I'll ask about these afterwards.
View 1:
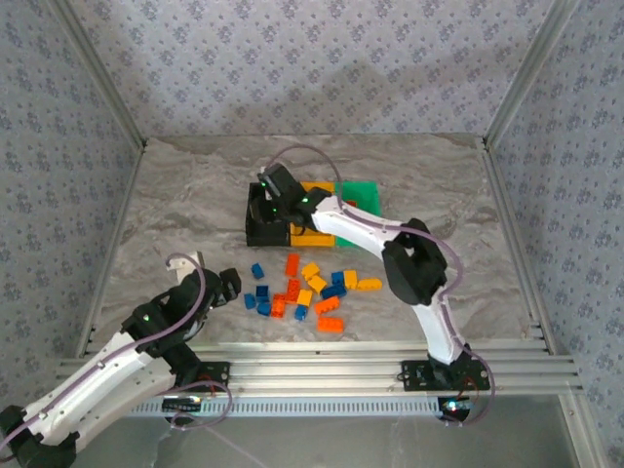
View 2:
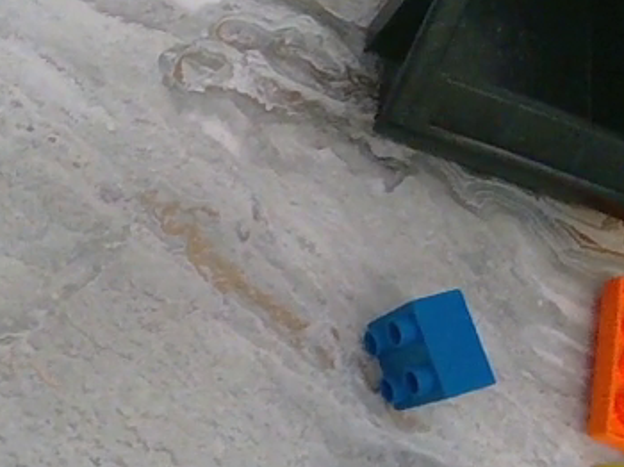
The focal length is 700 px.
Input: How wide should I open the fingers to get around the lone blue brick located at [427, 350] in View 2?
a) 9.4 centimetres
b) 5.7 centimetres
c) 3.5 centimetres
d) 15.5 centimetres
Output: c
